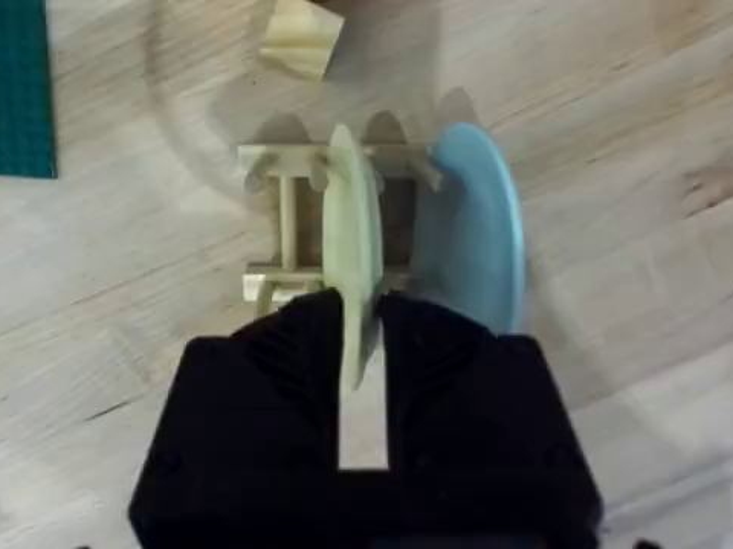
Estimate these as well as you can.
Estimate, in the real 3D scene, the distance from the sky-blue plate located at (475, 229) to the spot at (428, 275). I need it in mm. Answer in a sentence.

Going straight from the sky-blue plate located at (475, 229) to the spot at (428, 275) covers 55 millimeters.

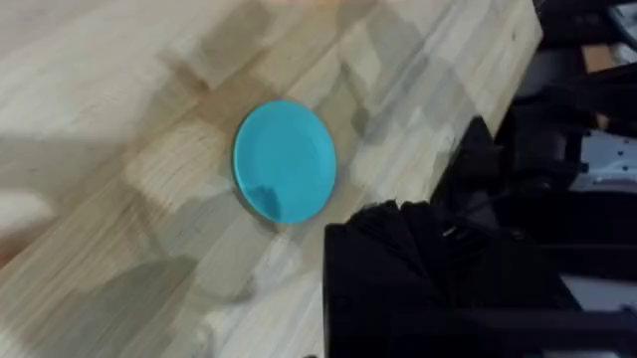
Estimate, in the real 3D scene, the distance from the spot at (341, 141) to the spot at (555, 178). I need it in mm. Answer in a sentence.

Going straight from the spot at (341, 141) to the spot at (555, 178) covers 255 millimeters.

